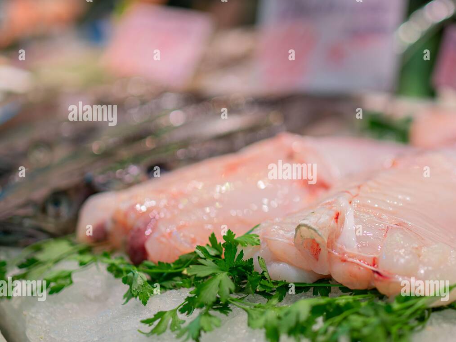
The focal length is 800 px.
> Which one's nearer, the price tag at (328,38) or the handwritten price label at (159,44)?
A. the handwritten price label
B. the price tag
B.
> Looking at this photo, what's the depth of the raw fish fillet at (224,194)?
A. 1161 mm
B. 544 mm
B.
> Of the spot at (30,280) and the spot at (362,15), is the latter farther from the camera?
A. No
B. Yes
B.
> how far away is the spot at (109,291) from the camera in this shot
A. 525 mm
B. 881 mm
A.
> Is the spot at (312,3) more than 2000 mm from where the picture was taken?
A. Yes
B. No
B.
